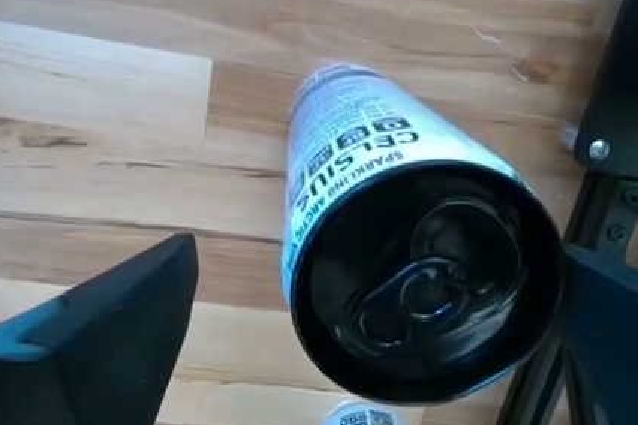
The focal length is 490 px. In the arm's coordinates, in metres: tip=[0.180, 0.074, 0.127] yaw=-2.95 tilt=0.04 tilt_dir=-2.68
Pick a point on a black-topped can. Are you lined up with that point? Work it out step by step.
Black-topped can: at (417, 282)
Where the gripper would land: (382, 258)
Error right in the image ≈ 0.005 m
Error up in the image ≈ 0.003 m
Image right, in the arm's axes = (cos(yaw), sin(yaw)) = (cos(-2.95), sin(-2.95)) = (-0.982, -0.190)
Image up, in the arm's axes = (-sin(yaw), cos(yaw)) = (0.190, -0.982)
Move = error right × image right + error up × image up = 0.005 × (-0.982, -0.190) + 0.003 × (0.190, -0.982) = (-0.004, -0.004) m
New position = tip + move = (0.180, 0.074) + (-0.004, -0.004) = (0.176, 0.070) m
Distance to move = √((-0.004)² + (-0.004)²) = 0.006 m
Lined up (within 0.02 m)? 0.006 < 0.02, so yes
